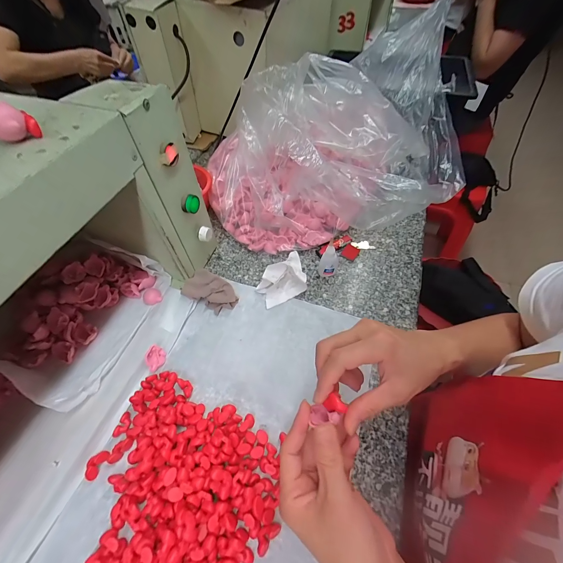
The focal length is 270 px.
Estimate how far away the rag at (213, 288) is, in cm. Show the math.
Edge pixels: (187, 279), (235, 306)
Physical size ≈ 9.2 cm
Size in pixels = √((235 − 187)² + (306 − 279)²) = 55 px
Distance from the camera = focal length × physical size / size in pixels = 270 × 9.2 / 55 = 45.2 cm
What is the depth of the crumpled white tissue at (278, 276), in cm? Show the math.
Edge pixels: (255, 290), (301, 264)
Physical size ≈ 9.2 cm
Size in pixels = √((301 − 255)² + (290 − 264)²) = 53 px
Distance from the camera = focal length × physical size / size in pixels = 270 × 9.2 / 53 = 46.9 cm
